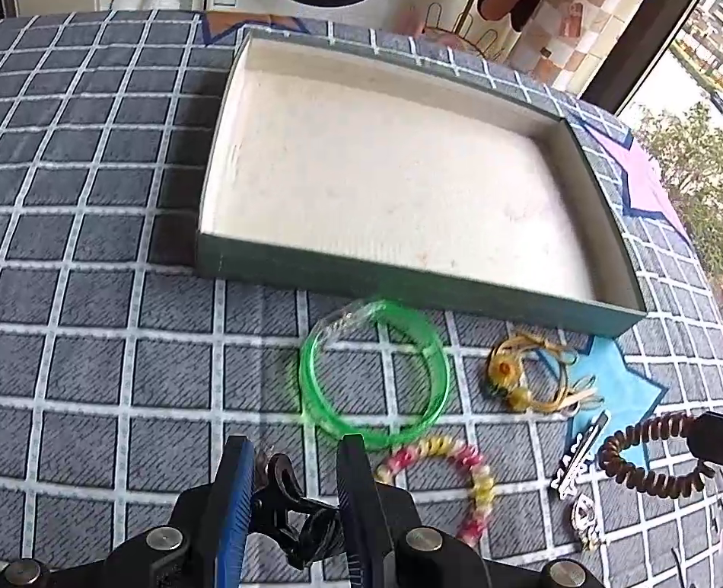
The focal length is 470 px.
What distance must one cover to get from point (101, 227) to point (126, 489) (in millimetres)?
146

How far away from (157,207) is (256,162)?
2.81 inches

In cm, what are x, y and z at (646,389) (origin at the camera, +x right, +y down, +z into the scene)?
(21.4, 6.5, 29.7)

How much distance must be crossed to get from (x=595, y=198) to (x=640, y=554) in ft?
0.878

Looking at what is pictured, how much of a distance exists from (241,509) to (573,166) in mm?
390

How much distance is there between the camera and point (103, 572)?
0.060 m

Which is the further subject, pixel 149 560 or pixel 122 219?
pixel 122 219

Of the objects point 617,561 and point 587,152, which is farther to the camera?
point 587,152

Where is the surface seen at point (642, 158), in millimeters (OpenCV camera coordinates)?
(360, -175, 501)

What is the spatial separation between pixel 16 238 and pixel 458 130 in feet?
1.103

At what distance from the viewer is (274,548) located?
7.02 inches

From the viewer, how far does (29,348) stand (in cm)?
18.7

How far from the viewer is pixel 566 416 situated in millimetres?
262

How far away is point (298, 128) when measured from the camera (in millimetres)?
316

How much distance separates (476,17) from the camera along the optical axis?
128.7 cm

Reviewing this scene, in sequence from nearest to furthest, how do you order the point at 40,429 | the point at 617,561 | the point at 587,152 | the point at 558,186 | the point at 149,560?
the point at 149,560
the point at 40,429
the point at 617,561
the point at 558,186
the point at 587,152

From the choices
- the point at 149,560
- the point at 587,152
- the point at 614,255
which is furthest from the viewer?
the point at 587,152

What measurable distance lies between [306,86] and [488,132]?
162mm

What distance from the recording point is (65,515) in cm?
15.5

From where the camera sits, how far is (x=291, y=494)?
0.120 meters

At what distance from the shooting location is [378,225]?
0.286 metres

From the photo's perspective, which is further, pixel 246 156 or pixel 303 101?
pixel 303 101

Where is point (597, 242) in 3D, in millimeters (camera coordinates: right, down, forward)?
(190, -43, 341)
